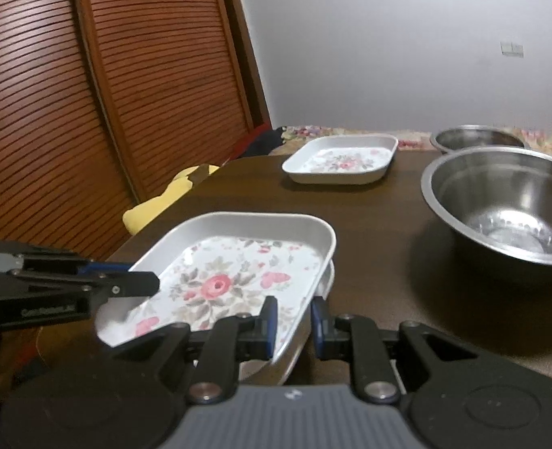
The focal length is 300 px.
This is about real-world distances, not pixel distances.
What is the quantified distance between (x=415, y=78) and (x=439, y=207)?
208.4 centimetres

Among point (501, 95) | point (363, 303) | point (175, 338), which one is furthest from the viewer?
point (501, 95)

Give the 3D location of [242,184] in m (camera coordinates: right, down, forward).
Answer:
(-0.052, -0.062, 0.460)

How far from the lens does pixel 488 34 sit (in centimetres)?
130.7

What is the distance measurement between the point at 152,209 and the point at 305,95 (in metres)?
1.980

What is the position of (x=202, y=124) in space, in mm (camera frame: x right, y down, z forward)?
(-302, -409, 1151)

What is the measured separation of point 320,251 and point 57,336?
0.292 meters

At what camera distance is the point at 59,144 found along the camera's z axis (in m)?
0.673

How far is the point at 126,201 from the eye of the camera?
2.983 feet

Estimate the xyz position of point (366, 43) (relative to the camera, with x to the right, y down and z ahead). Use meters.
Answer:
(0.620, -1.302, 1.785)

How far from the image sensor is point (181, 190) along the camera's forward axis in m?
0.667

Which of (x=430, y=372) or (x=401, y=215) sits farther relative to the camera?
(x=401, y=215)

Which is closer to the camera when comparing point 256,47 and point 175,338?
point 175,338

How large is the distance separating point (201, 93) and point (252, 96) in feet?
1.088

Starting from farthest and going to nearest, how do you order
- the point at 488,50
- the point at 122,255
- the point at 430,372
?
the point at 488,50 → the point at 122,255 → the point at 430,372

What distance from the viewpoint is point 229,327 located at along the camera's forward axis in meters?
0.094

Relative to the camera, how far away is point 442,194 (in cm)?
22.2

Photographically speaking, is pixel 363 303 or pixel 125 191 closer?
pixel 363 303

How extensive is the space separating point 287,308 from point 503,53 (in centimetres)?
226.6

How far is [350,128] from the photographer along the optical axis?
2215 mm

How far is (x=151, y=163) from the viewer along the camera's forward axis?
954 millimetres

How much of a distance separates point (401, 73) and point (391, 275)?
2.086 meters

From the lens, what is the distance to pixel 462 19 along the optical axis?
4.413ft
